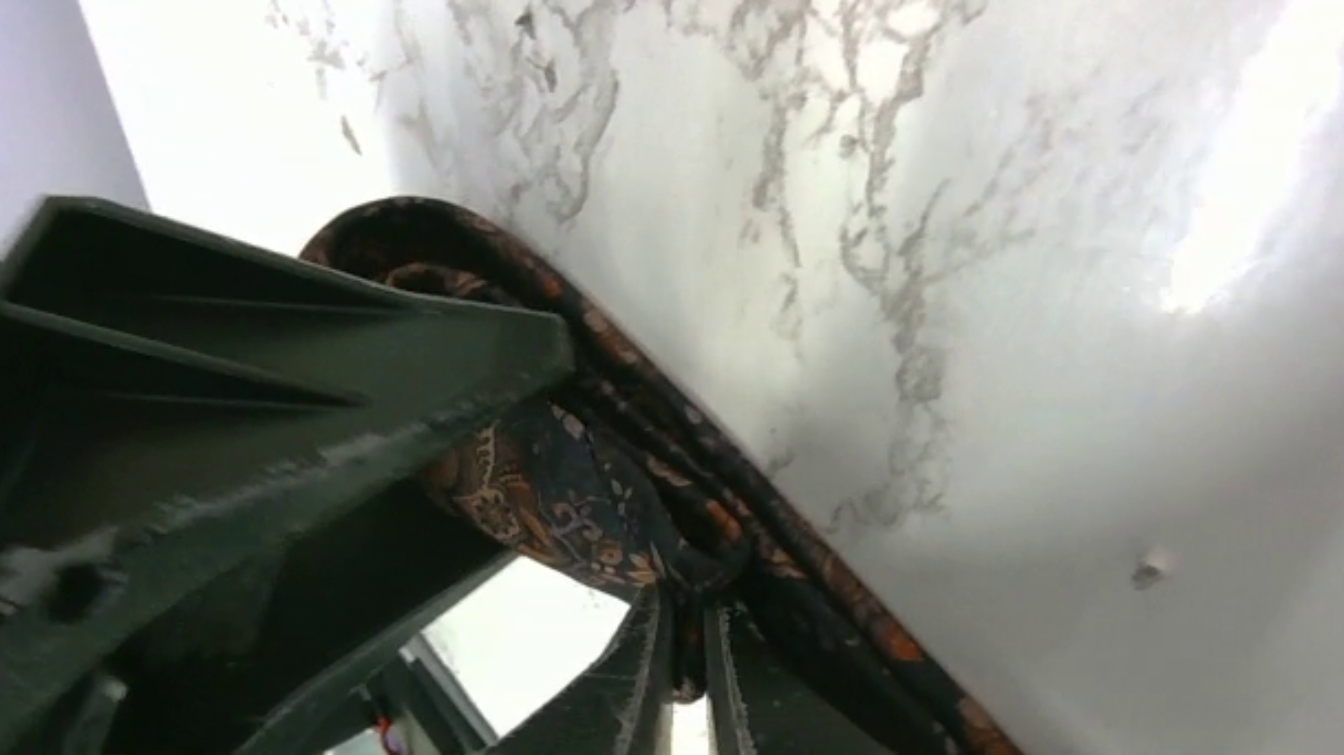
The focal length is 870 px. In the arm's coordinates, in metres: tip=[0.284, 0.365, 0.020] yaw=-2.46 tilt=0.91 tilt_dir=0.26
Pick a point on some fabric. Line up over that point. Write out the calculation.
Fabric: at (605, 480)
Where the gripper would land: (735, 579)
Offset right in the picture ≈ -0.014 m
Offset up in the picture ≈ 0.021 m
Picture right, in the arm's axes = (cos(yaw), sin(yaw)) = (cos(-2.46), sin(-2.46)) = (-0.777, -0.630)
Picture up, in the arm's axes = (-sin(yaw), cos(yaw)) = (0.630, -0.777)
Move = offset right × picture right + offset up × picture up = -0.014 × (-0.777, -0.630) + 0.021 × (0.630, -0.777) = (0.024, -0.007) m
Goal = tip + move = (0.284, 0.365) + (0.024, -0.007) = (0.308, 0.358) m
Distance to move = √(0.024² + (-0.007)²) = 0.025 m
Already lined up (within 0.02 m)? 0.025 ≥ 0.02, so no
